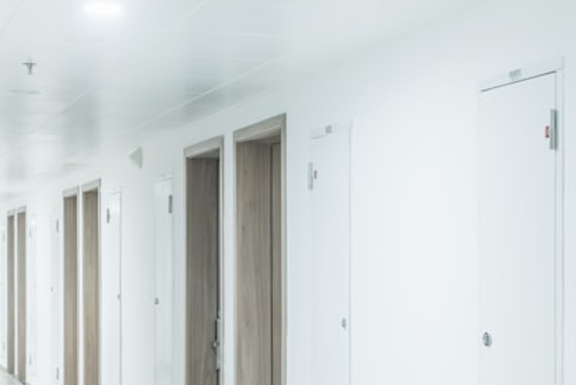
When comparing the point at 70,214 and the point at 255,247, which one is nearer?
the point at 255,247

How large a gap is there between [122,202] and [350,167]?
5.02 metres

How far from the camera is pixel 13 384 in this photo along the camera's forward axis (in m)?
15.8

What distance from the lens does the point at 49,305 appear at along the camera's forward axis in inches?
551

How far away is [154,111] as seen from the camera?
773 cm

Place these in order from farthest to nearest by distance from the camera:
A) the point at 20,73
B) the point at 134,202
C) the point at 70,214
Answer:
the point at 70,214 > the point at 134,202 > the point at 20,73

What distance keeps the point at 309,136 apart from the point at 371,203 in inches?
33.0

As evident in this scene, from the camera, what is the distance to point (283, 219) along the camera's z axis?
6590 millimetres

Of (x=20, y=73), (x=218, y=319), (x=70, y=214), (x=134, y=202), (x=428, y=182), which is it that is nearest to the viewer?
(x=428, y=182)

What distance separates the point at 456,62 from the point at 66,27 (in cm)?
161

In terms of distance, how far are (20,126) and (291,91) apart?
2797mm

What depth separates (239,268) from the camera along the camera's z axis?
724cm

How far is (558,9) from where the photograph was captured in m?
4.09

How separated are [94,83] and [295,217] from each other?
1.30m

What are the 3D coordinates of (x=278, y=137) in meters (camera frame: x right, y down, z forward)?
(-0.05, -0.31, 6.96)

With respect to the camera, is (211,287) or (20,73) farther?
(211,287)

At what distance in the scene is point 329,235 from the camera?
19.7 ft

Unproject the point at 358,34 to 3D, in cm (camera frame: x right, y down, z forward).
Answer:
(30, -67, 518)

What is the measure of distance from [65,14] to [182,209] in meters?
3.69

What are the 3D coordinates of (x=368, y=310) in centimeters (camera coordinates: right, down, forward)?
(37, 54, 553)

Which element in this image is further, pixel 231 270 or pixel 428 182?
pixel 231 270

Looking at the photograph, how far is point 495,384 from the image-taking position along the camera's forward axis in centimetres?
437

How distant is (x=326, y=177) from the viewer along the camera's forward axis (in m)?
6.02
